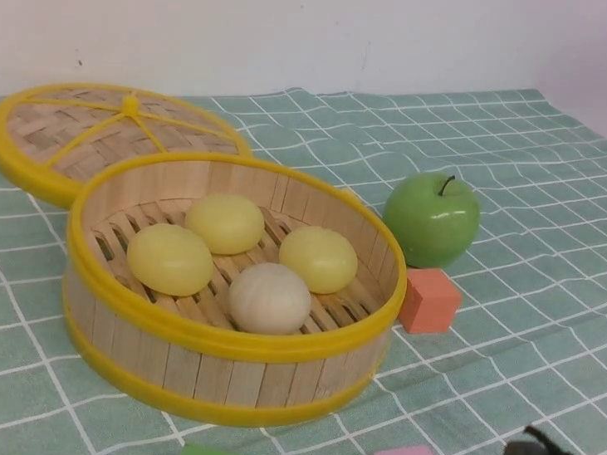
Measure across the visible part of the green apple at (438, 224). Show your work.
Physical span ≈ 7.8 cm
Endpoints: (412, 176), (456, 257)
Apparent span = sqrt((456 - 412)^2 + (257 - 176)^2) = 92 px
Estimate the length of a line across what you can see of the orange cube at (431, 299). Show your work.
Physical span ≈ 4.9 cm
Endpoints: (425, 333), (437, 269)
Apparent span = sqrt((437 - 425)^2 + (333 - 269)^2) = 65 px
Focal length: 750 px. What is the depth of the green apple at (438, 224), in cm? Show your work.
Distance from the camera = focal length * physical span / apparent span = 750 * 7.8 / 92 = 63.6 cm
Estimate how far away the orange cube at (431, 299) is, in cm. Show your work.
Distance from the camera = focal length * physical span / apparent span = 750 * 4.9 / 65 = 56.5 cm
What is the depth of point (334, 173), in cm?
74.9
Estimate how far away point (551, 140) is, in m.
1.016
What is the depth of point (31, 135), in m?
0.632
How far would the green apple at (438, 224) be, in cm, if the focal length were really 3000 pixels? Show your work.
Distance from the camera = focal length * physical span / apparent span = 3000 * 7.8 / 92 = 254.3 cm
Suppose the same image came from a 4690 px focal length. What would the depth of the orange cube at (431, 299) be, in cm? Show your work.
Distance from the camera = focal length * physical span / apparent span = 4690 * 4.9 / 65 = 353.6 cm
